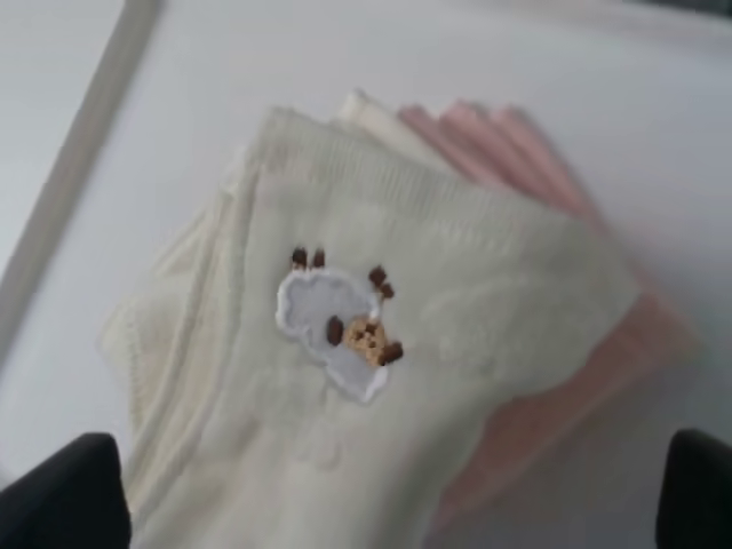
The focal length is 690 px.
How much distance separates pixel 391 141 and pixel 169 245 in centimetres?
10.4

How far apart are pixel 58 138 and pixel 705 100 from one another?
0.265m

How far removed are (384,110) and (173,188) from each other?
0.320ft

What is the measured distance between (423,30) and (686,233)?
0.397 feet

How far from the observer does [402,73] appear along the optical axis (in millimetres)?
267

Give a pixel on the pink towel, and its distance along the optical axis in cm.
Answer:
[572, 389], 22.7 cm

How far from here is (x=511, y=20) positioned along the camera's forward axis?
0.255 metres

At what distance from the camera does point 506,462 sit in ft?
0.757

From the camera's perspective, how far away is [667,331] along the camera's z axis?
22.1 cm

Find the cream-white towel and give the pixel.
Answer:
(342, 378)

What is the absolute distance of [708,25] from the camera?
0.232m

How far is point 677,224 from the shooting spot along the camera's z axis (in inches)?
8.91

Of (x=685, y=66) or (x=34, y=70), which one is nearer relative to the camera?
(x=685, y=66)

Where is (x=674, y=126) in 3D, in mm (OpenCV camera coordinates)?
(101, -50, 232)

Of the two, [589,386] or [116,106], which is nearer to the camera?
[589,386]

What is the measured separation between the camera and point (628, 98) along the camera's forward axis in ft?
0.780

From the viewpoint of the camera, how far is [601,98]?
24.1 cm

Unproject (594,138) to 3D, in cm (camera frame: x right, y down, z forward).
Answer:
(7.7, -4.7, 23.9)
